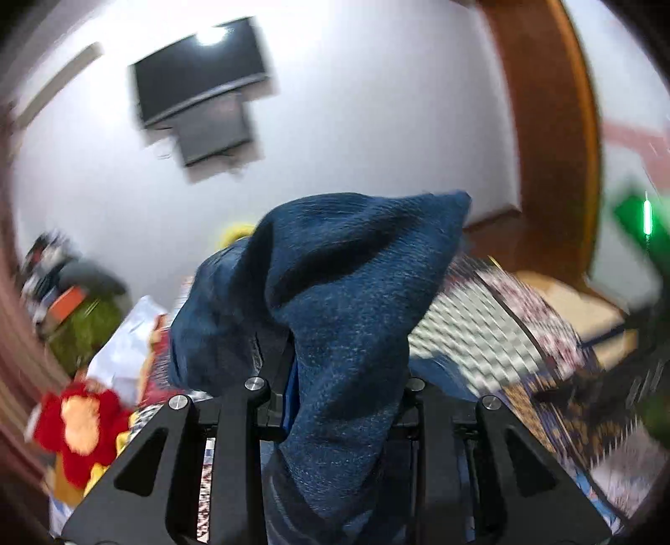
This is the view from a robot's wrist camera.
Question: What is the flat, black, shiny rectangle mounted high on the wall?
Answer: It looks like a wall-mounted television.

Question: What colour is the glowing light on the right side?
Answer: The glowing light is green.

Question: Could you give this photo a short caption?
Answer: Robot gripper lifting denim in a bedroom

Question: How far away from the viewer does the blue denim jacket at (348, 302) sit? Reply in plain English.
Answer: Somewhere near 0.068m.

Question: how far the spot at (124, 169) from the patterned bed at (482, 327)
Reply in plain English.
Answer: Estimated: 1.667m.

